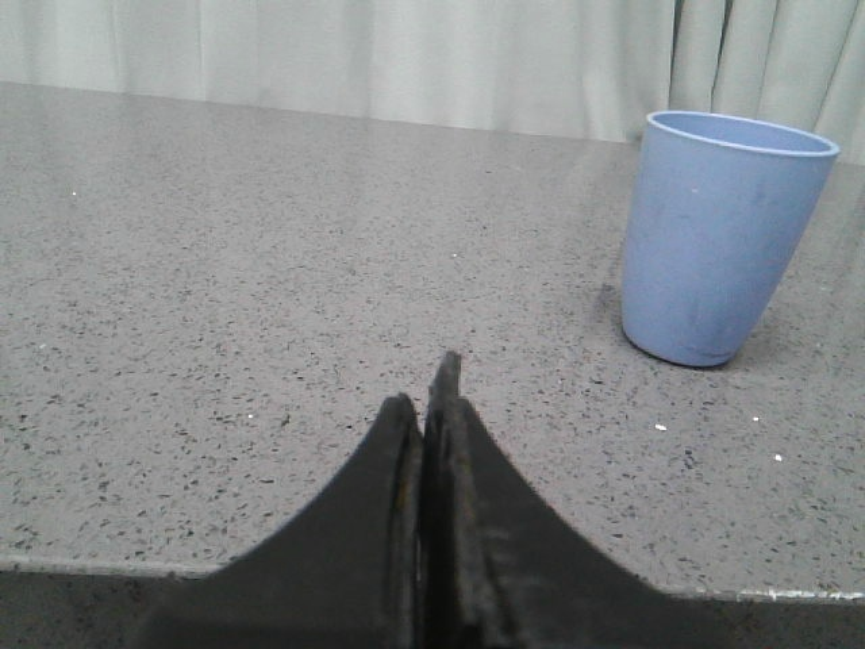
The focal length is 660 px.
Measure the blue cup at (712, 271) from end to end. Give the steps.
Physical size ≈ 12.1 cm
Edges: (692, 365), (746, 119)
Size in pixels = √((746 - 692)² + (365 - 119)²) = 252 px
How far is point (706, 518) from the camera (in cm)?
22.2
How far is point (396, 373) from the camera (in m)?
0.282
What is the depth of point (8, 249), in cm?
35.5
